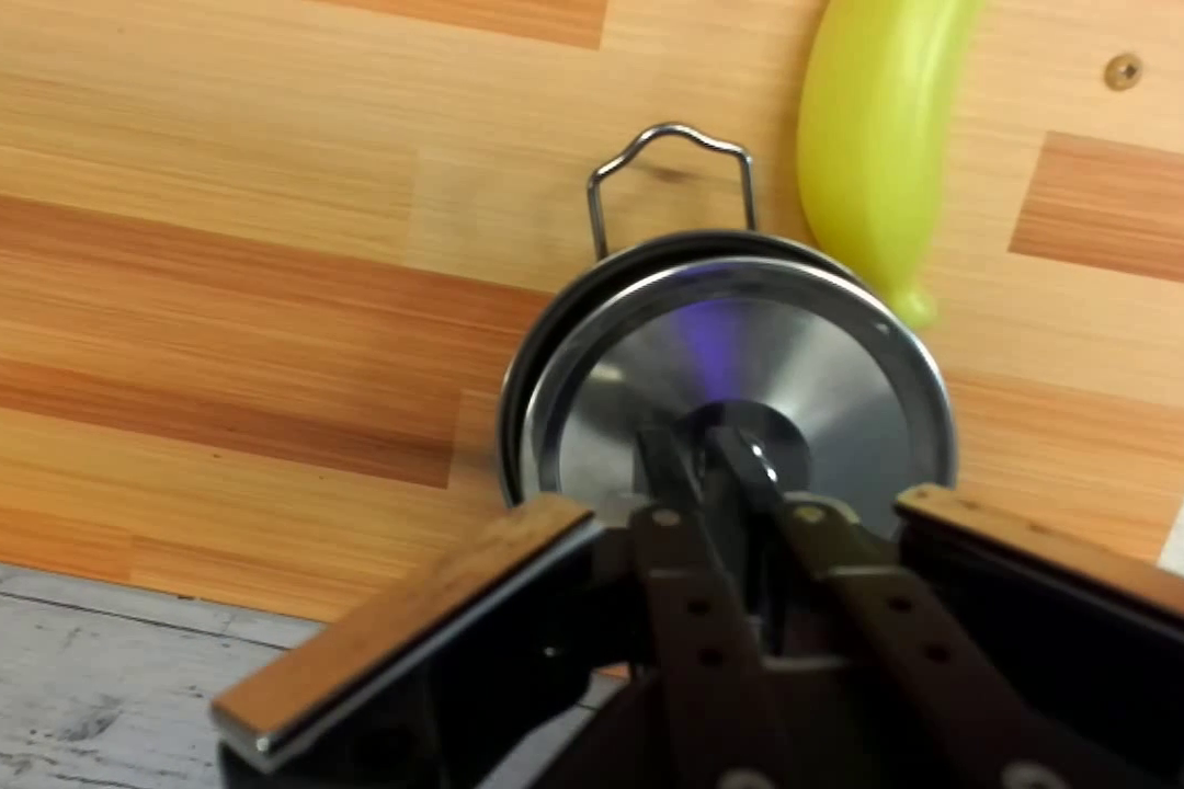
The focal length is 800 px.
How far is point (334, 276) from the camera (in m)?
0.223
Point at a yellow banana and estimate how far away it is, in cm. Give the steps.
Position in the image: (878, 132)
Edges: (795, 138), (944, 163)
Apparent size = sqrt((944 - 795)^2 + (163 - 138)^2) = 151 px
Physical size: about 3.3 cm
Depth = focal length * physical size / apparent size = 800 * 3.3 / 151 = 17.5 cm
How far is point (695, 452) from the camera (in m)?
0.176
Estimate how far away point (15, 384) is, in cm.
23.7
